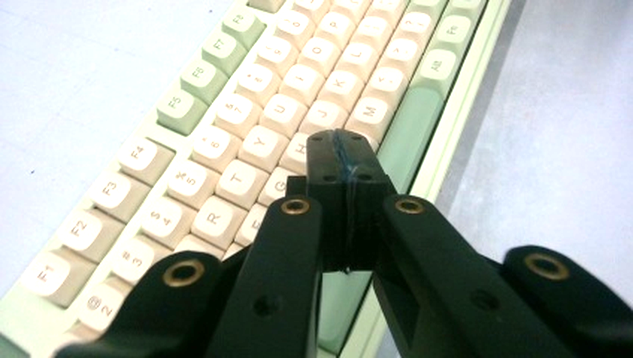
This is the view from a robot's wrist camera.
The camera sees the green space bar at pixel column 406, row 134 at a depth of 14 centimeters.
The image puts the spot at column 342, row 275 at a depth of 12 centimeters.
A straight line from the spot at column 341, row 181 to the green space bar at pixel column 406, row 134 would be 7 centimeters long.
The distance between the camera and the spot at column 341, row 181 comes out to 8 centimeters.
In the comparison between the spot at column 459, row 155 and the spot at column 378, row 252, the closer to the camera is the spot at column 378, row 252.
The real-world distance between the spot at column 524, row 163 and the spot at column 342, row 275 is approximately 11 centimeters.
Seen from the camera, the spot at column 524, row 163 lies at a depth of 15 centimeters.
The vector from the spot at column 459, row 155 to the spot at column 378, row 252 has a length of 10 centimeters.
